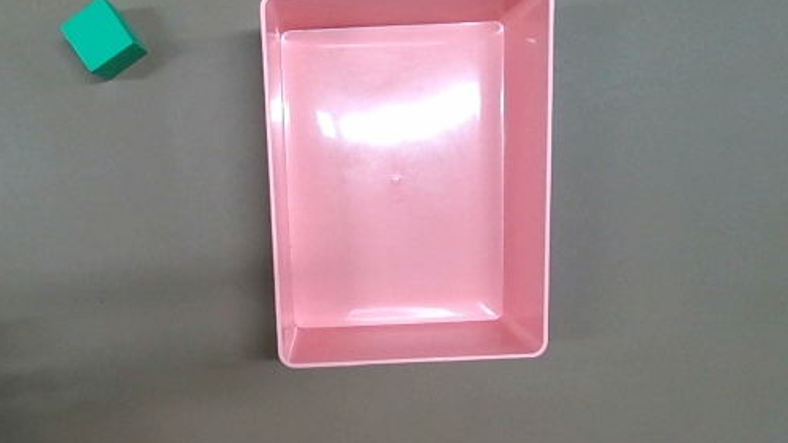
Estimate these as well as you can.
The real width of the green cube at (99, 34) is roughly 5 centimeters.
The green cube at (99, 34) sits 55 centimeters from the camera.
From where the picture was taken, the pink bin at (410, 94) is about 60 centimeters away.
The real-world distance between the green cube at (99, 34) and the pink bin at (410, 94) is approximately 30 centimeters.
